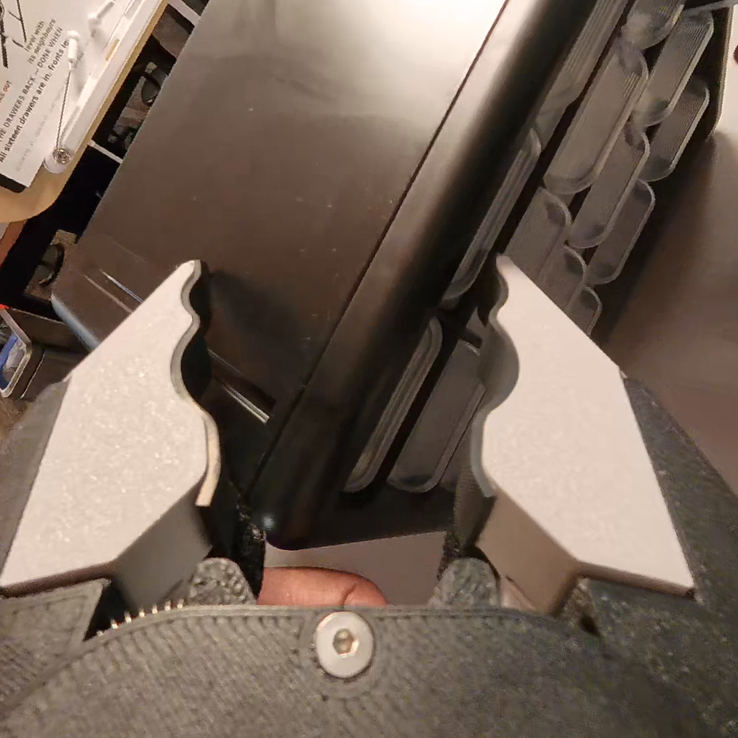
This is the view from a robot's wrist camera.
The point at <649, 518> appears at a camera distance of 7.2cm.
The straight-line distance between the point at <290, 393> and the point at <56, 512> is 6.0cm.
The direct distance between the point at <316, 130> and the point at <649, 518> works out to 12.3cm.
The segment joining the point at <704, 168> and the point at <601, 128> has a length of 15.4cm.
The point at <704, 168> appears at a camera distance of 28.3cm.
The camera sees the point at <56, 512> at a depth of 6.8cm.
